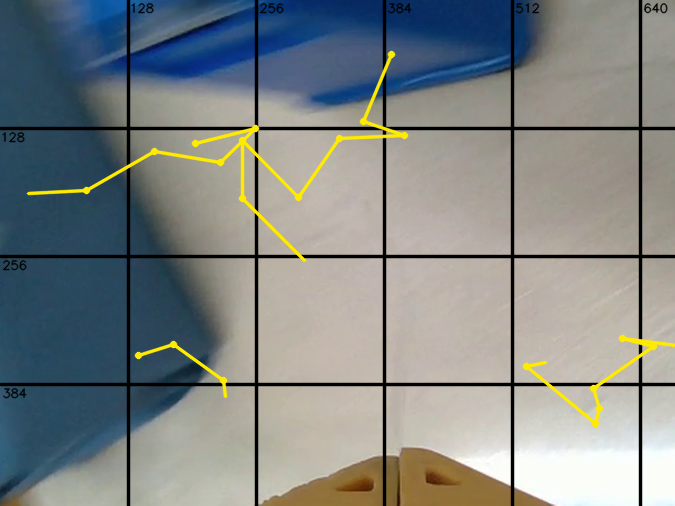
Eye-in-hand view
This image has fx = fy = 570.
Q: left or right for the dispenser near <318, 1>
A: I'm going with left.
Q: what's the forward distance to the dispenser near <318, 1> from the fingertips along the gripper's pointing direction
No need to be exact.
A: It's 0.01 metres.
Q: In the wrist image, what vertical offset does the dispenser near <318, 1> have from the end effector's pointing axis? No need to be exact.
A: You need 0.07 metres up.
